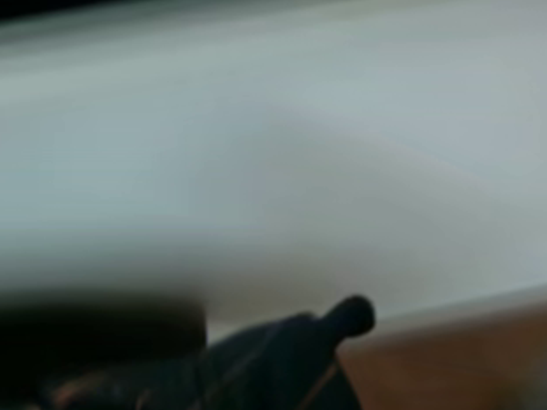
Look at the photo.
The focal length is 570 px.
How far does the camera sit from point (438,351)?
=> 613 mm
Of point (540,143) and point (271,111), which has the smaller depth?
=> point (271,111)
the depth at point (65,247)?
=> 443 mm
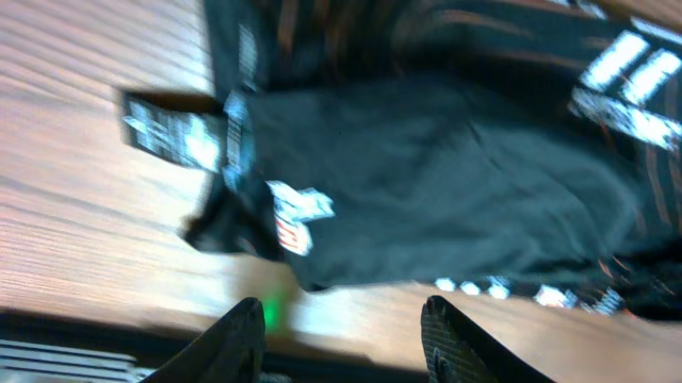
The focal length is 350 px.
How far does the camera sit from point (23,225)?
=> 200 mm
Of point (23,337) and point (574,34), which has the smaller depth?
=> point (574,34)
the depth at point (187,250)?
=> 219 mm
